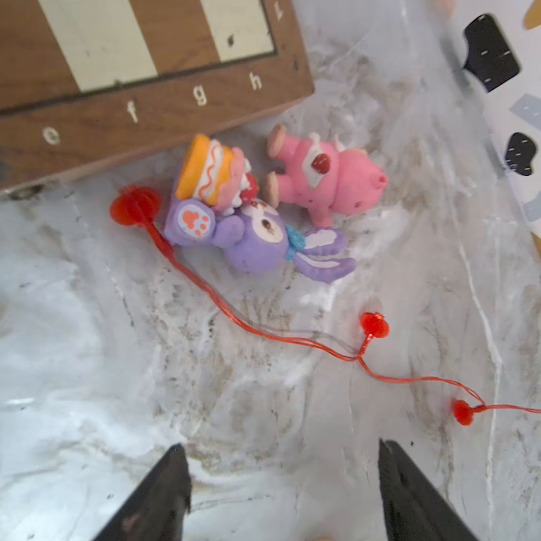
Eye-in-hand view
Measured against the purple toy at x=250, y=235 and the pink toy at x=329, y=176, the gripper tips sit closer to the purple toy.
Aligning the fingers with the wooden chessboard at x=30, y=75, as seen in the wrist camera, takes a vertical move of 9 cm up.
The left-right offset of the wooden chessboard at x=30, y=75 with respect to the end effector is 8 cm left.
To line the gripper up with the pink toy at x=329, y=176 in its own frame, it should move 2 cm right and 6 cm up.
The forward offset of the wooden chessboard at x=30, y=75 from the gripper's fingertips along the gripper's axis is 5 cm.
